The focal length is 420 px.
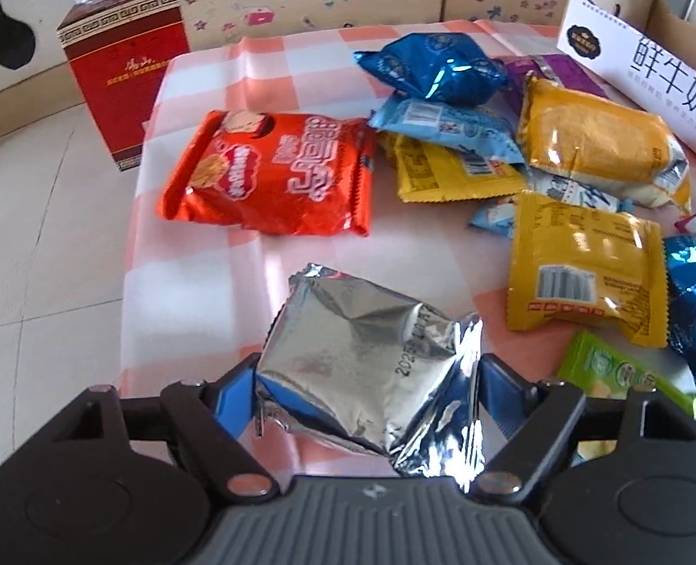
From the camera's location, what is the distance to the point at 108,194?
24.58 inches

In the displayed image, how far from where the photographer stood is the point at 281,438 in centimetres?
15.8

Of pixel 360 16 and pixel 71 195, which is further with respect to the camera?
pixel 71 195

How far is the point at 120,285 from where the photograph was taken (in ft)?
1.744

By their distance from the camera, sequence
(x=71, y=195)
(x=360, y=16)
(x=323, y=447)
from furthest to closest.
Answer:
(x=71, y=195)
(x=360, y=16)
(x=323, y=447)

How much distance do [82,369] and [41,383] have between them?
76mm

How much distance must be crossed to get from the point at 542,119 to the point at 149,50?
1.791ft

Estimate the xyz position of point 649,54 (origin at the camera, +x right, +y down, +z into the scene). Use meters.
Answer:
(0.242, -0.182, 0.238)

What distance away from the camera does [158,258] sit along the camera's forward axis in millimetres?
207

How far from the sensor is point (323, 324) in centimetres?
13.0

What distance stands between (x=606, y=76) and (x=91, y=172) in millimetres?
795

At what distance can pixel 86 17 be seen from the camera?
0.412 m

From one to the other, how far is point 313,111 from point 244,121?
0.234ft

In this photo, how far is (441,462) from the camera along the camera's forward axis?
119 mm

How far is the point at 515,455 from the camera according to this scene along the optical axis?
6.6 cm

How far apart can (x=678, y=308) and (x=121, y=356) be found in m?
0.272

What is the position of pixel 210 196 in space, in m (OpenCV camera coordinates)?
(-0.065, -0.039, 0.188)

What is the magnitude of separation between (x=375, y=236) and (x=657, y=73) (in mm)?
277

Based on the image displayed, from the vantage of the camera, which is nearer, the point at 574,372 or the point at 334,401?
the point at 334,401

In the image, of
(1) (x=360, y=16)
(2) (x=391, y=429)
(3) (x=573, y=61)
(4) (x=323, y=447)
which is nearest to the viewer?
(2) (x=391, y=429)

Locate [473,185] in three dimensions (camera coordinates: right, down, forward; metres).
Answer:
(0.062, -0.048, 0.201)

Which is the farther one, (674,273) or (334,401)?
(674,273)

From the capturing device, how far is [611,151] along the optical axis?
19.0 cm
